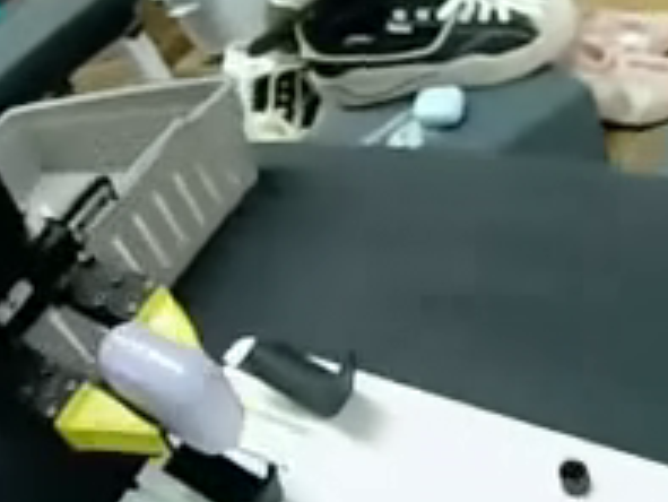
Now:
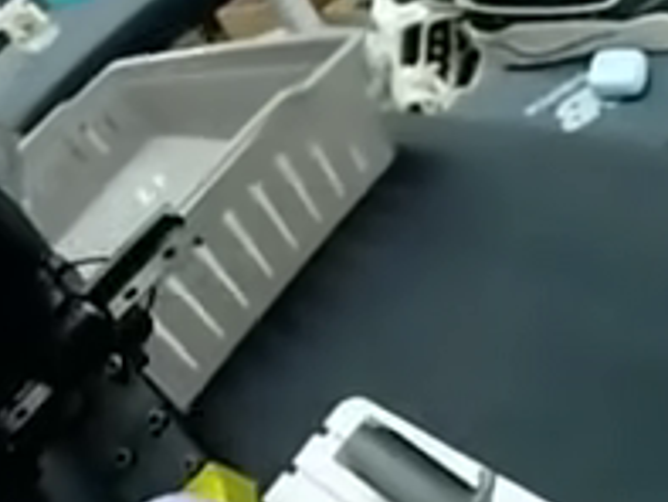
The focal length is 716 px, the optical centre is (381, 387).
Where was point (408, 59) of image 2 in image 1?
[258, 106]
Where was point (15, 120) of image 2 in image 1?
out of view
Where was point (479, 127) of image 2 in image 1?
[329, 150]
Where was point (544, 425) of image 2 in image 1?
[385, 339]
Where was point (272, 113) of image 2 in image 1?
[169, 138]
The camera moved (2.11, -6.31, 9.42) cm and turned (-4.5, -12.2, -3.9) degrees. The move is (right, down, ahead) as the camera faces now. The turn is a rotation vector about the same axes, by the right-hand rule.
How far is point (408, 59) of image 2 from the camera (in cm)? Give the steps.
In image 1: (258, 106)
Lens distortion: too large to triangulate
Depth ≈ 76.5 cm
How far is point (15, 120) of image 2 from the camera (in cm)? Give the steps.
In image 1: out of view, so can't triangulate
Depth ≈ 105.3 cm
